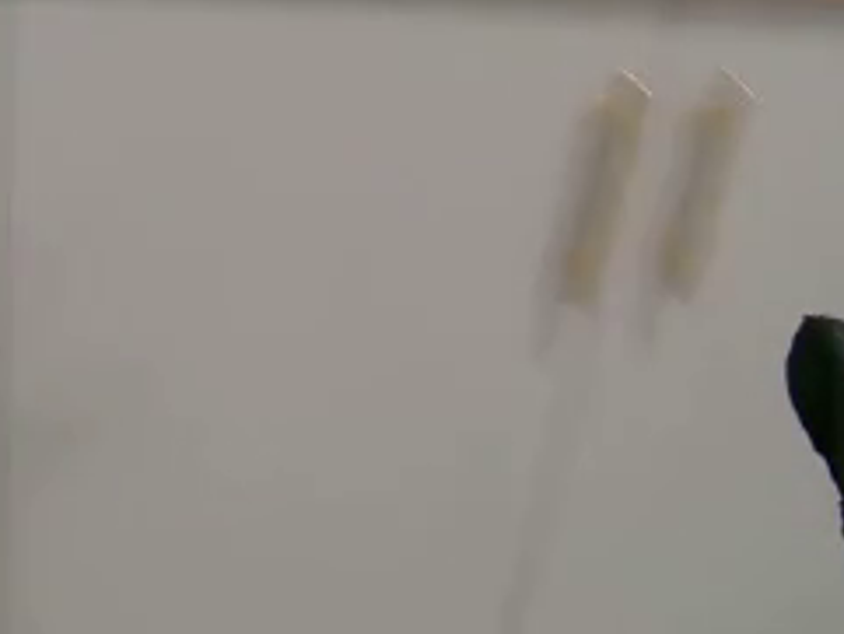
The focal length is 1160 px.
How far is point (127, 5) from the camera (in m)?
0.627
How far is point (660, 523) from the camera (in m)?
1.032
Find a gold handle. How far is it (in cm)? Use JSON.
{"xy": [719, 124], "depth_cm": 79.8}
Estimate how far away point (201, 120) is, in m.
0.681
